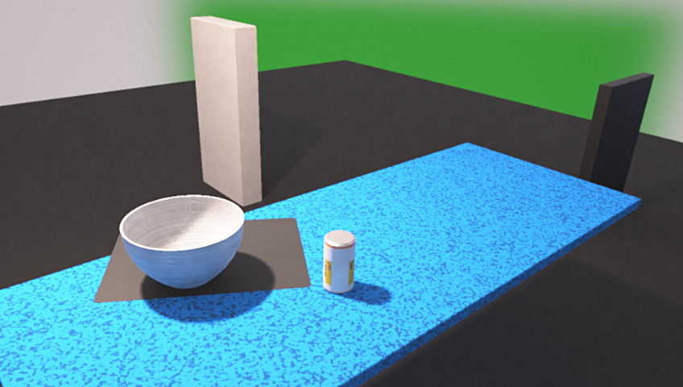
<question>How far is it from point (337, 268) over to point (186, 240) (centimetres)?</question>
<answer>about 38.4 cm</answer>
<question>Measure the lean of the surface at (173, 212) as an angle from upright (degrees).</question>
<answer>about 12°</answer>
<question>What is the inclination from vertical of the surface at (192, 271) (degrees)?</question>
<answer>about 22°</answer>
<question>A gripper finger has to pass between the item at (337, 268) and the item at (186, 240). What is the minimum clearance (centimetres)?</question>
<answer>about 17.5 cm</answer>
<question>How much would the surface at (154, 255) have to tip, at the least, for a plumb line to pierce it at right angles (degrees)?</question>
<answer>about 86°</answer>
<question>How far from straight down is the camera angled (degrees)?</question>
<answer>about 66°</answer>
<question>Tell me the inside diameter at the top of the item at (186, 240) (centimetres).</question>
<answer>about 24.5 cm</answer>
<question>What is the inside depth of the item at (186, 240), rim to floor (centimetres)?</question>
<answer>about 12.7 cm</answer>
